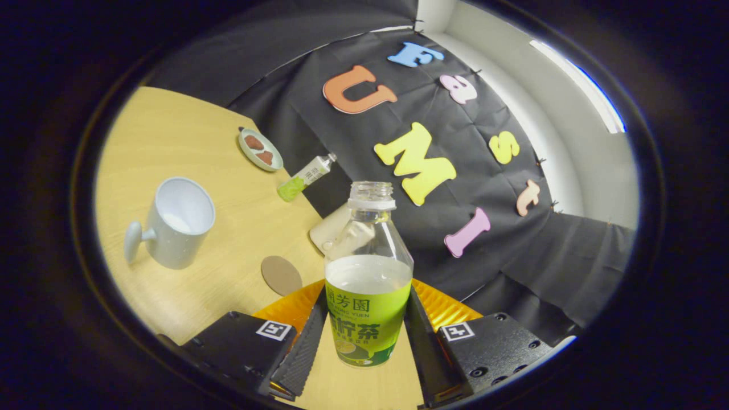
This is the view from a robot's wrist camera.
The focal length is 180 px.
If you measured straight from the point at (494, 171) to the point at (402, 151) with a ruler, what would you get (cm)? Looks like 49.9 cm.
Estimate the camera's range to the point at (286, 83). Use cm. Roughly 60.4 cm from the viewpoint.
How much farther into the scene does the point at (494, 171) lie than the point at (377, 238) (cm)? Estimated 64.5 cm.
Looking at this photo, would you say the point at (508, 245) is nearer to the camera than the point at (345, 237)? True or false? False.
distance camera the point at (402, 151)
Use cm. 73.6 cm.
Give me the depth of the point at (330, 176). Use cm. 73.2 cm, roughly.
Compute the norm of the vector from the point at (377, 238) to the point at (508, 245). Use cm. That's roughly 112.8 cm.
